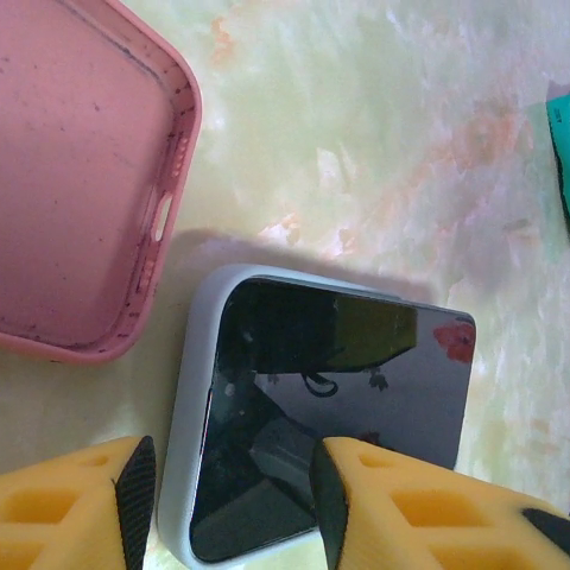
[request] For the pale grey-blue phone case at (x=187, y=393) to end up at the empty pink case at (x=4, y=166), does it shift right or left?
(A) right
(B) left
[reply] B
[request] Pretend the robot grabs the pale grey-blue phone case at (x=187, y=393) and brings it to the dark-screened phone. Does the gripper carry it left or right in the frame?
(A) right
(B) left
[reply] A
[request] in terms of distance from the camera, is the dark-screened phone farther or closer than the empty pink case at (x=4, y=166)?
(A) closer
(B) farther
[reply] B
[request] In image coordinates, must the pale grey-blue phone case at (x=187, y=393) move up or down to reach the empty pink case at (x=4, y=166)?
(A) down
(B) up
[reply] B
